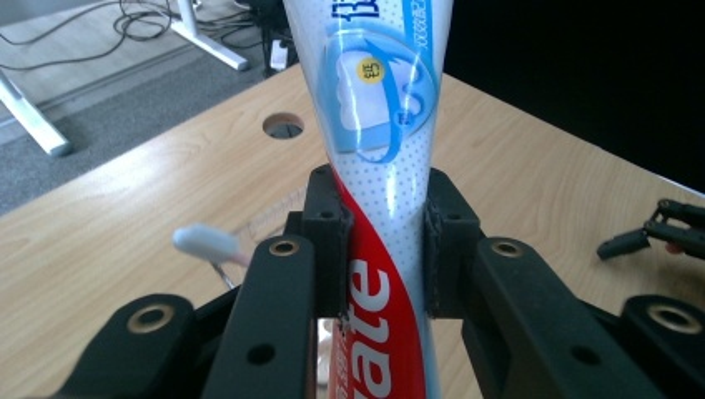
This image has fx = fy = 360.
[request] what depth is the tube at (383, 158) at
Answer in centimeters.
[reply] about 8.5 centimeters
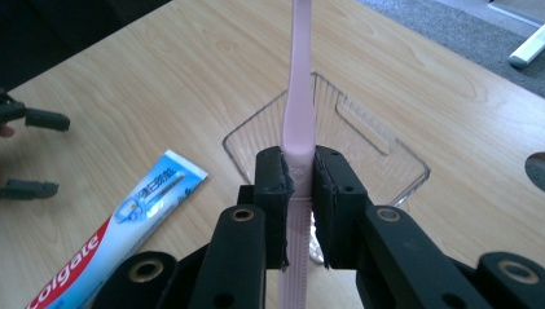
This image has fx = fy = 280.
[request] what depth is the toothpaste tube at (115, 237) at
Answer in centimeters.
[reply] about 25.5 centimeters
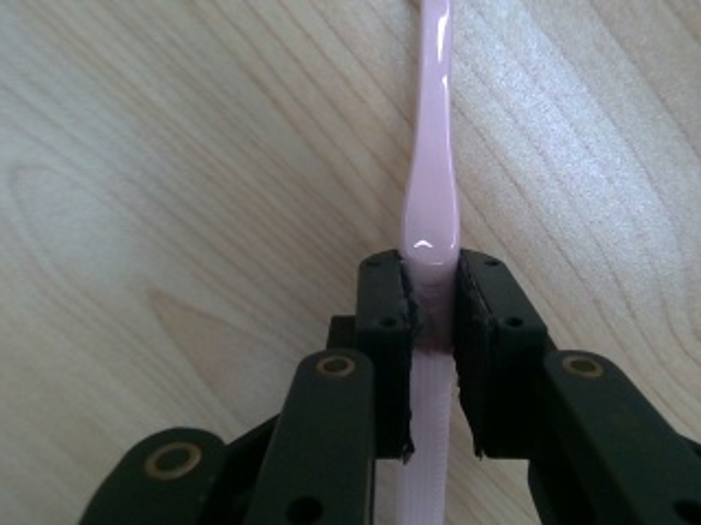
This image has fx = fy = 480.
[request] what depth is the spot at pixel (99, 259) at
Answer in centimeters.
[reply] about 12.3 centimeters
